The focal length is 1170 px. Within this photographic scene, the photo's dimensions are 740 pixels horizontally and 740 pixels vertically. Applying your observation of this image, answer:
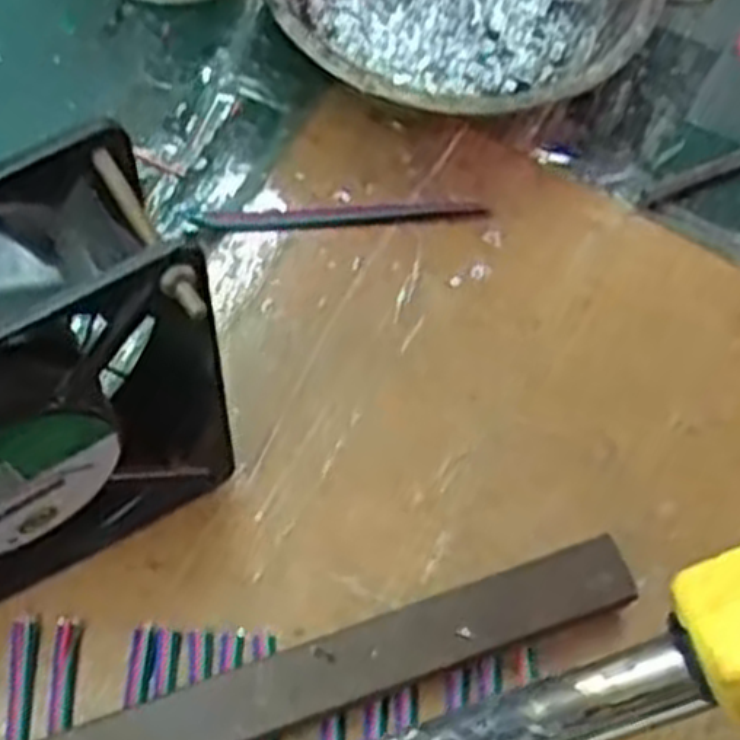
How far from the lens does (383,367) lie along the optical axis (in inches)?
14.42

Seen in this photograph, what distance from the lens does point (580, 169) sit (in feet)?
1.351

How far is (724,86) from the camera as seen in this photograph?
436 mm

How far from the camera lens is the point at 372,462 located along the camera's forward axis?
1.153 ft

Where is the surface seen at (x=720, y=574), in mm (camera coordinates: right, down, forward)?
(68, 41, 235)

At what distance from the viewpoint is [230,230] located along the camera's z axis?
381mm

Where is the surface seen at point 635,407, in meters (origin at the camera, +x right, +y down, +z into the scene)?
(0.081, 0.013, 0.374)

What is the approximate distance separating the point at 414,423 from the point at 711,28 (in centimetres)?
19.0

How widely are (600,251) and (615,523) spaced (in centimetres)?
9.2

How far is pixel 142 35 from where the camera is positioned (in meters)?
0.415

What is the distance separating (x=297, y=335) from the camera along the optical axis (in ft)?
1.202

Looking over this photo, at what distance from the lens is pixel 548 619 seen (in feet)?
1.063

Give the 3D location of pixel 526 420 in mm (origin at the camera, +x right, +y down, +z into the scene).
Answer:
(47, 16, 369)

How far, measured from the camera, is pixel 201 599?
1.072ft

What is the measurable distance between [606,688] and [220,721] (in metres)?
0.109
